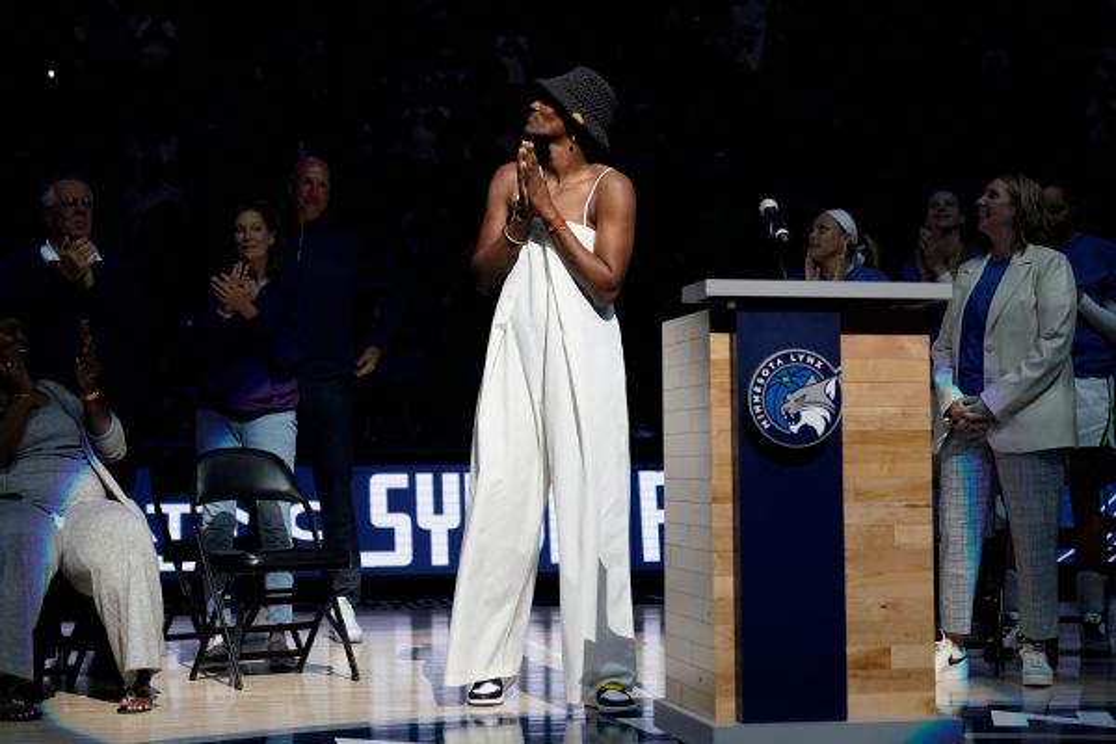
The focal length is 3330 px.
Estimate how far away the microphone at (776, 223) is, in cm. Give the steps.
Edges: (765, 198), (783, 243)
Real span across the line of sight: about 12.9 cm
Apparent span = sqrt((783 - 765)^2 + (243 - 198)^2) = 48 px
Distance from the camera = focal length * real span / apparent span = 3330 * 12.9 / 48 = 894.9 cm
